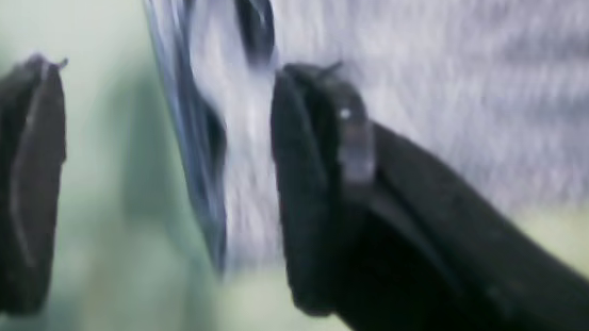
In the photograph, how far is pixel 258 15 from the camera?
0.644ft

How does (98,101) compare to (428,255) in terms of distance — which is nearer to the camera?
(428,255)

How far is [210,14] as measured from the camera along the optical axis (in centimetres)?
19.0

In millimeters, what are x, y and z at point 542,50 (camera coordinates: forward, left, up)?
(239, -91, 44)

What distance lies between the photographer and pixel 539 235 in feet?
0.747

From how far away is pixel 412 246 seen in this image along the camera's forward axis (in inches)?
2.93

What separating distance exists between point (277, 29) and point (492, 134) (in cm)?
8.7

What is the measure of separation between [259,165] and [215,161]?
0.048 feet

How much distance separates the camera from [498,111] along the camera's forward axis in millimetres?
228

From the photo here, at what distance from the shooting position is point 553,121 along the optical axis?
237 mm

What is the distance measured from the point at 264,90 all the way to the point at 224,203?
4.0 centimetres

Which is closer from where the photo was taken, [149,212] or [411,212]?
[411,212]

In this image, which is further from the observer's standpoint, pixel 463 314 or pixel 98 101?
pixel 98 101

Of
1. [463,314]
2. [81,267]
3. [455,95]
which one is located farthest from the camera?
[455,95]

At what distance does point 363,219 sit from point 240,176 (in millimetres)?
110

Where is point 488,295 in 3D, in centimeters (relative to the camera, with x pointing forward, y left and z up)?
(6.6, -2.0, -1.3)

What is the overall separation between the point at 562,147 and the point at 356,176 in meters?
0.181

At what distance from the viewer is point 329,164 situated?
0.082m

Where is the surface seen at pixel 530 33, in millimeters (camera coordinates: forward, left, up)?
(238, -86, 50)

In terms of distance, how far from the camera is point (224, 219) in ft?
0.601

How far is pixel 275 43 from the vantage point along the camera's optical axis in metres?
0.198

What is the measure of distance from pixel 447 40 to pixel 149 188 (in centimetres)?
12.2

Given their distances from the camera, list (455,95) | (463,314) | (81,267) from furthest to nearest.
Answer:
(455,95) → (81,267) → (463,314)
